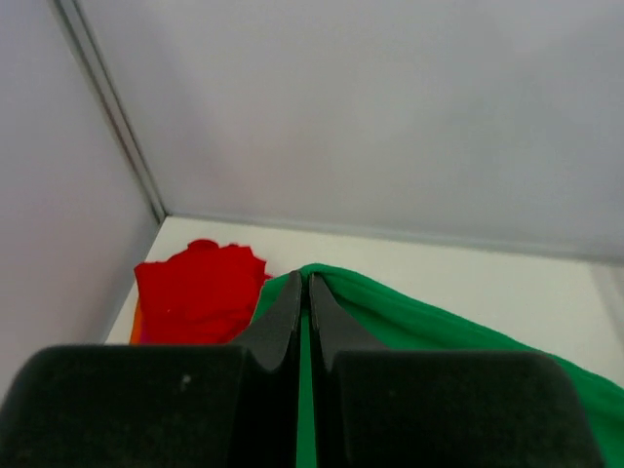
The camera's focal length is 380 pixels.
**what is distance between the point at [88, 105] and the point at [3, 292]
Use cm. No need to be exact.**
31

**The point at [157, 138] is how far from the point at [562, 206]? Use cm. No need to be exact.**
76

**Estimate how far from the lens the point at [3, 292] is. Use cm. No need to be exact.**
49

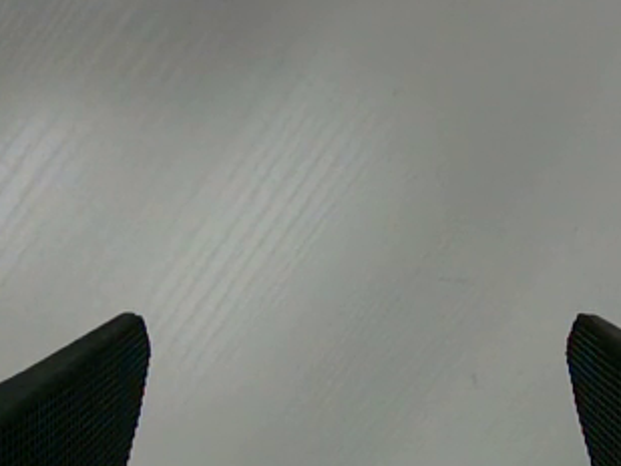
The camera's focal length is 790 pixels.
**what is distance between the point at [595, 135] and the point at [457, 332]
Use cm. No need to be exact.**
10

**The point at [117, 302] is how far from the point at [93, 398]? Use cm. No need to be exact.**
14

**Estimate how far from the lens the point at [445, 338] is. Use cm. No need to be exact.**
32

